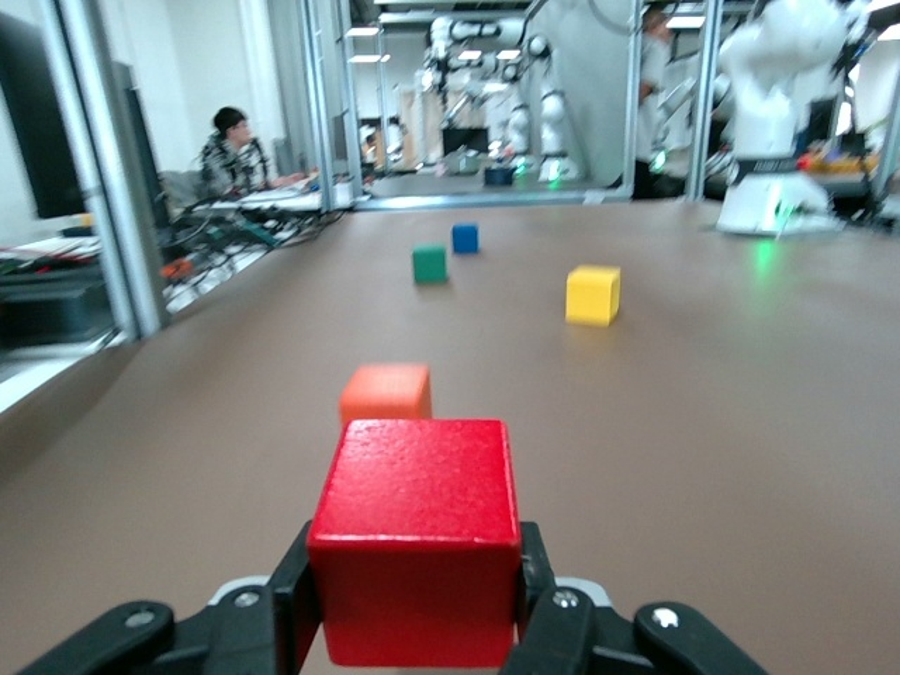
Would the centre of the photo get closer to the yellow cube at (592, 287) if the yellow cube at (592, 287) were nudged slightly rightward?
no
If the box drawn around the block at (414, 544) is expanded until it covers the yellow cube at (592, 287) too, which vertical edge of the box stays where it was, the left or right one?
left
Relative to the blue cube at (464, 231), does the block at (414, 544) belong to the foreground or the background of the shot?
the foreground
If this image loads line by line from the bottom up, which of the yellow cube at (592, 287) or the block at (414, 544) appears on screen first?
the block
